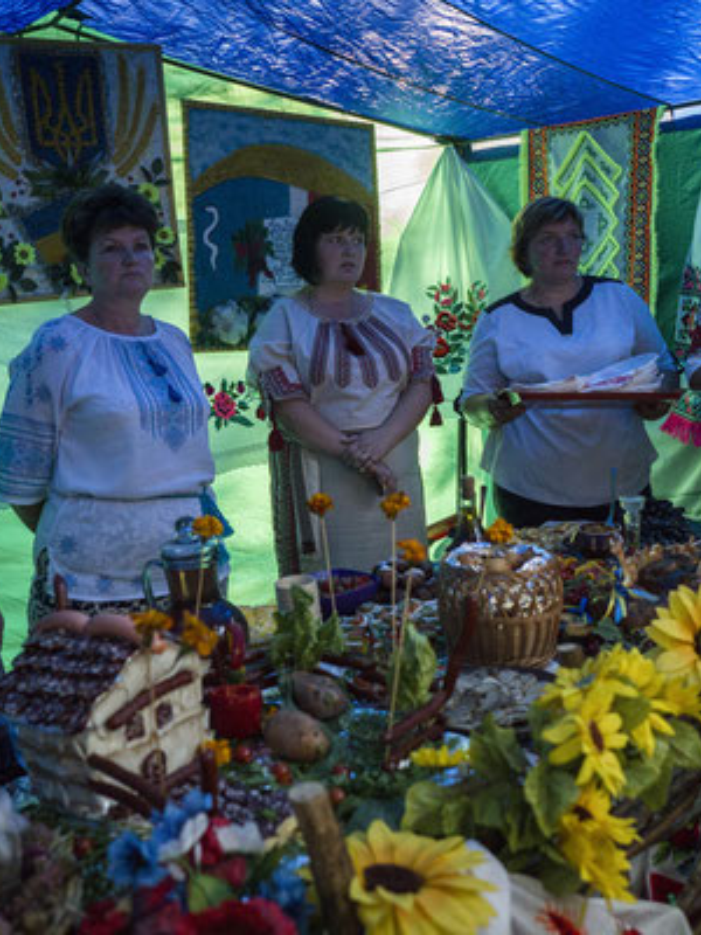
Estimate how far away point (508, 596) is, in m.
1.69
